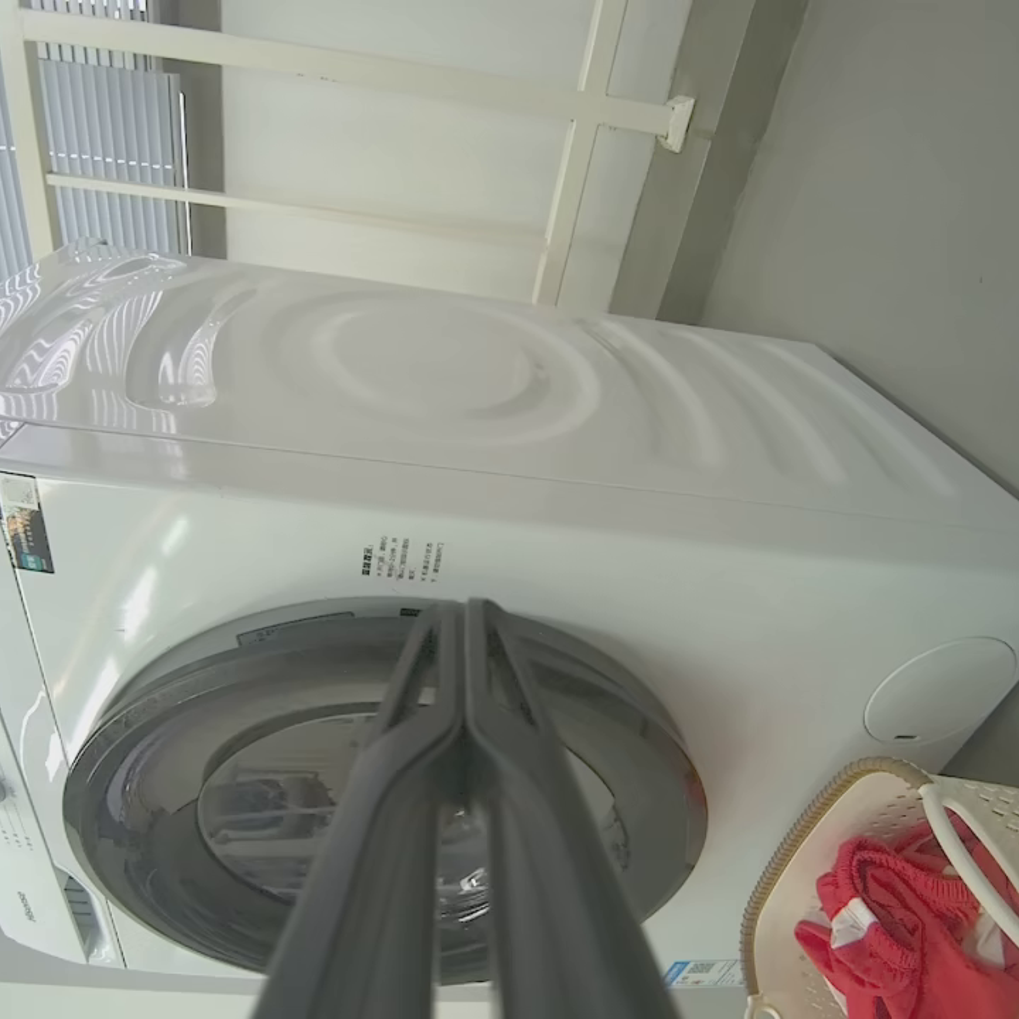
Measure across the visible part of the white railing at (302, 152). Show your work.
Actual size ~ 84.6 cm
Edges: (14, 152), (592, 152)
Size in pixels = 592 - 14 = 578 px
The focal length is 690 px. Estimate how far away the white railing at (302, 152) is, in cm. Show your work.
Depth = focal length * actual size / size in pixels = 690 * 84.6 / 578 = 101.0 cm
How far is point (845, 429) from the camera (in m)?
0.56
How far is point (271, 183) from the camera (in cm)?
112.3
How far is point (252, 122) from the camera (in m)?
1.07
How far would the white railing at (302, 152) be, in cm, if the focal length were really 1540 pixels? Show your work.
Depth = focal length * actual size / size in pixels = 1540 * 84.6 / 578 = 225.4 cm
